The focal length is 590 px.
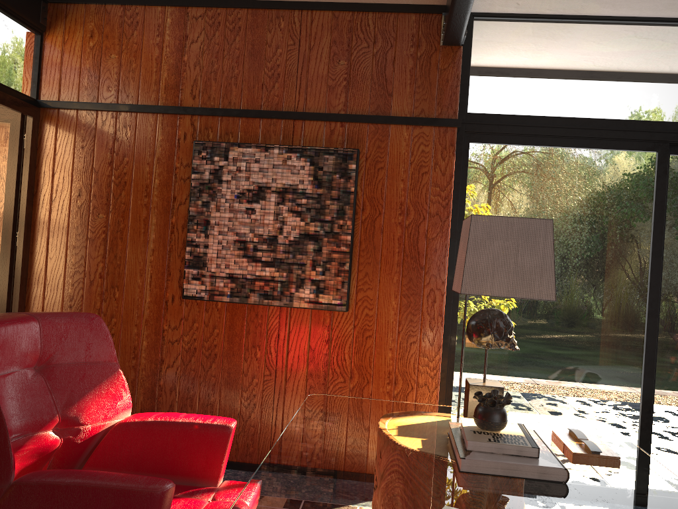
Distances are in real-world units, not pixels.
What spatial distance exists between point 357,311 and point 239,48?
5.23 feet

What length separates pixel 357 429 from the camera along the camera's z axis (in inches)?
75.1

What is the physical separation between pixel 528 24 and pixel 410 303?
1635 millimetres

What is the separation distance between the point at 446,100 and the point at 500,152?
1.34 ft

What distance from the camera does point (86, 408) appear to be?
178 cm

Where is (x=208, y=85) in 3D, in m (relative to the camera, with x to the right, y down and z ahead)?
(-0.73, -0.94, 3.27)

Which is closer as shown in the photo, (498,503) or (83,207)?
(498,503)

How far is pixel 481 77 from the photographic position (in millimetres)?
3203

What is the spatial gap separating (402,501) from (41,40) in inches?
129

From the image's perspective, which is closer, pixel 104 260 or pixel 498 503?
pixel 498 503

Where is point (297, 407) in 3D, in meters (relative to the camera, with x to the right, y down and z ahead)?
(-0.22, 0.83, 3.19)

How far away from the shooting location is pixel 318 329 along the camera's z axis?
3187 mm

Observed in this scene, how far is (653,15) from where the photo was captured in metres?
3.08

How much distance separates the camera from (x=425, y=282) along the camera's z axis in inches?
123

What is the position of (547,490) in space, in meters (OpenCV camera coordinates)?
(0.53, 0.60, 1.49)

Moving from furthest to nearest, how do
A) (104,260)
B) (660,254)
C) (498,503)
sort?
(104,260) > (660,254) > (498,503)

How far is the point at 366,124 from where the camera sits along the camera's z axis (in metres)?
3.18

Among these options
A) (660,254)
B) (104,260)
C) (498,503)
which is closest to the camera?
(498,503)

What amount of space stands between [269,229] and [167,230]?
0.59m

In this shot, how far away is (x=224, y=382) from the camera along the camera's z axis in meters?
3.23

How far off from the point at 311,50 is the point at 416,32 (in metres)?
0.58

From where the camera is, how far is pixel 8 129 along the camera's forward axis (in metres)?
3.32

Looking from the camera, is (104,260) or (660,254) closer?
(660,254)
